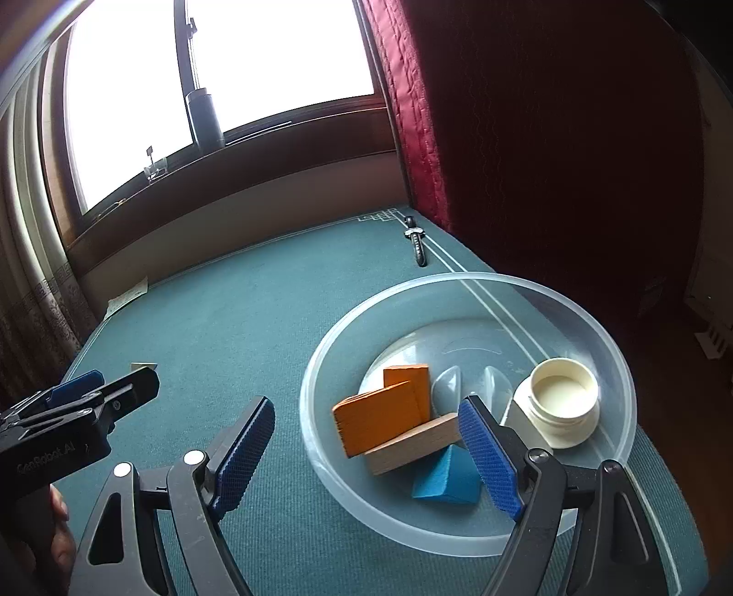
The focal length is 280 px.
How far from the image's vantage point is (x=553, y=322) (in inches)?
8.43

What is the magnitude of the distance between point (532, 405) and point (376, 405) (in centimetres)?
9.7

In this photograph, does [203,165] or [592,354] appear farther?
[203,165]

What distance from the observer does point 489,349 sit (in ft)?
0.71

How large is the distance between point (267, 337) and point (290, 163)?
0.45 m

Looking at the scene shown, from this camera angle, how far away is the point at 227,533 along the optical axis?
126 millimetres

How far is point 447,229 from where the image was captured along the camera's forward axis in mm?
428

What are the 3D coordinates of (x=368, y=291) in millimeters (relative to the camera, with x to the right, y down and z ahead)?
(0, -35, 321)

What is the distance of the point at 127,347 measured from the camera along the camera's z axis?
0.33 m

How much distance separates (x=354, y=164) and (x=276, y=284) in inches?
14.38

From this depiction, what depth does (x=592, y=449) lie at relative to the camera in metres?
0.12

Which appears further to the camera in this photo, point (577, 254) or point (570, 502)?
point (577, 254)

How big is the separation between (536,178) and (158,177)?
32.82 inches

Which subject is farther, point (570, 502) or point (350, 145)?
point (350, 145)

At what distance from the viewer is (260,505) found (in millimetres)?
144

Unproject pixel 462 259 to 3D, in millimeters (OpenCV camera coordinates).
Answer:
(120, -79, 342)

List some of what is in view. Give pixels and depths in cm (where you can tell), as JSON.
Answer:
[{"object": "clear bowl", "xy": [607, 342]}, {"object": "blue wedge", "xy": [447, 477], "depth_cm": 12.4}, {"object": "cream jar", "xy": [561, 403], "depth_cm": 14.5}, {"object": "pale wooden slab", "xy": [415, 442], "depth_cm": 13.8}]

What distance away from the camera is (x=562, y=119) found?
31.5 centimetres
